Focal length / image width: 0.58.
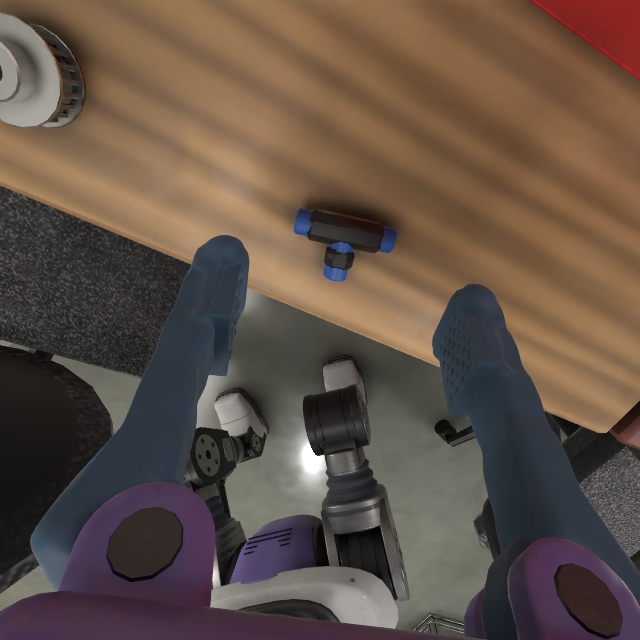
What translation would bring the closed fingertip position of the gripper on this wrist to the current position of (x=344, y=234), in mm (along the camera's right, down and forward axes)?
(2, -32, 42)

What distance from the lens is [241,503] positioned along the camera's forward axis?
4.479ft

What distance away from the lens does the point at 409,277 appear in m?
0.202

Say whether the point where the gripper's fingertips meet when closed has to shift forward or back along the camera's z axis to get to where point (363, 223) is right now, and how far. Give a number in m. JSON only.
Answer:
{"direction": "forward", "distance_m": 0.043}

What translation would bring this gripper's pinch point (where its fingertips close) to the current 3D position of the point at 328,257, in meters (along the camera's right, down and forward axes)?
(-0.005, -0.023, 0.050)

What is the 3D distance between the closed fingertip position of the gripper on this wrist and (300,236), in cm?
6.9

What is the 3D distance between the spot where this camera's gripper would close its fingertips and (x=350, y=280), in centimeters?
6.9

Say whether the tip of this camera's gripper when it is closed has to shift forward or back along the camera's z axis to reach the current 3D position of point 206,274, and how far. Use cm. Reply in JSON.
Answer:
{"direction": "back", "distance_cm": 2.4}

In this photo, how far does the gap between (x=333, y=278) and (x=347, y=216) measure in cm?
3.0

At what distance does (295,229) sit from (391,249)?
46mm

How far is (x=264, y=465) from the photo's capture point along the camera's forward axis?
4.206 feet

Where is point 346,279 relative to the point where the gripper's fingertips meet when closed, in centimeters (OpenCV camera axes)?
(0.5, -1.4, 6.7)

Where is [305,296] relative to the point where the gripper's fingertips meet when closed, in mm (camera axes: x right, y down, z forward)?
(-17, -5, 72)

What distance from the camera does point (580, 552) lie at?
0.205ft

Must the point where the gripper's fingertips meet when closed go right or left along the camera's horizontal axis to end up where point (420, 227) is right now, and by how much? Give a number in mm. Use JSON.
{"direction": "right", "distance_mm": 40}

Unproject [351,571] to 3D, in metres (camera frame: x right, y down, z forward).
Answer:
(0.051, 0.410, 0.626)

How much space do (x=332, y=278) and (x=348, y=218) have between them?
0.029 meters

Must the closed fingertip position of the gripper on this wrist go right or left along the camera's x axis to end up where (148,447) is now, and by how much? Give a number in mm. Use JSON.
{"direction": "left", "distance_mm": 38}

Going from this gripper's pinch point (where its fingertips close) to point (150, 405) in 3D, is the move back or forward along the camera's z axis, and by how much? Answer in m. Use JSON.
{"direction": "back", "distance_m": 0.063}

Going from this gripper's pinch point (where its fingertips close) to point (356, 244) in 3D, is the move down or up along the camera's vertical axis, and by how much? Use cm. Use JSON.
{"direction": "up", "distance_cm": 2.8}
